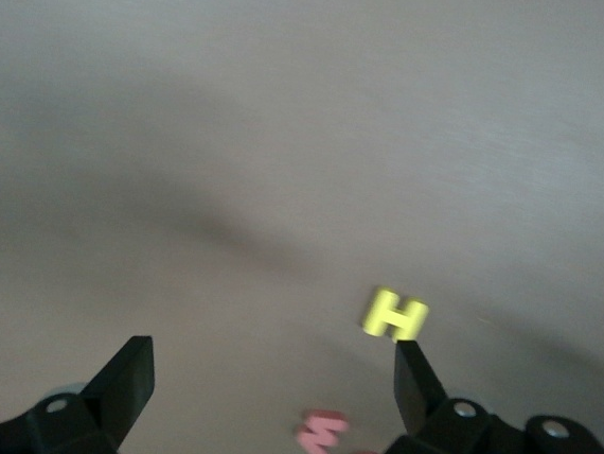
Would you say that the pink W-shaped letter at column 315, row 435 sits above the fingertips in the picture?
No.
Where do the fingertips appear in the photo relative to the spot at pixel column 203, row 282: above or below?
The fingertips appear below the spot at pixel column 203, row 282 in the photo.
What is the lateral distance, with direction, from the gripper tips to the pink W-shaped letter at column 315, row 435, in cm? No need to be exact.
The side offset from the fingertips to the pink W-shaped letter at column 315, row 435 works out to 2 centimetres to the right.
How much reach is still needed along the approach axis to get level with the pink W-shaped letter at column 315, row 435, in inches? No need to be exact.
Along the gripper's pointing direction, the pink W-shaped letter at column 315, row 435 lies ahead of the fingertips by 4 inches.
